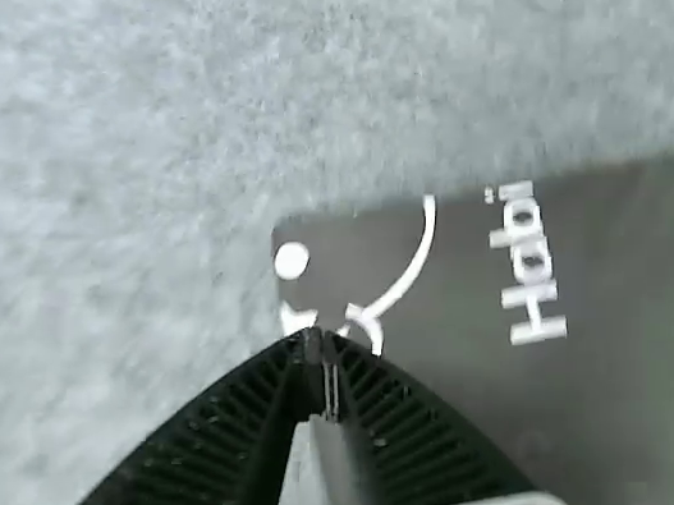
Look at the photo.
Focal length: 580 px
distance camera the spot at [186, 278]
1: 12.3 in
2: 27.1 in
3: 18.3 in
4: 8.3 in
4
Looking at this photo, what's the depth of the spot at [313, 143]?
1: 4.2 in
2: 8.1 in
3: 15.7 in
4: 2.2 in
2
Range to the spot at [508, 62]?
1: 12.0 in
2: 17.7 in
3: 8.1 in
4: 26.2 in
3
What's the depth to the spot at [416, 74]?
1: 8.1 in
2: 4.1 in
1
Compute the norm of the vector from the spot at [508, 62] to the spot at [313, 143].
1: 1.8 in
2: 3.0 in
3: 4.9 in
2
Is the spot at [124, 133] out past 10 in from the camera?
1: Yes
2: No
2
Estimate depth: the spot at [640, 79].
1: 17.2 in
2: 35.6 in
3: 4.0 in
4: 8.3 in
4
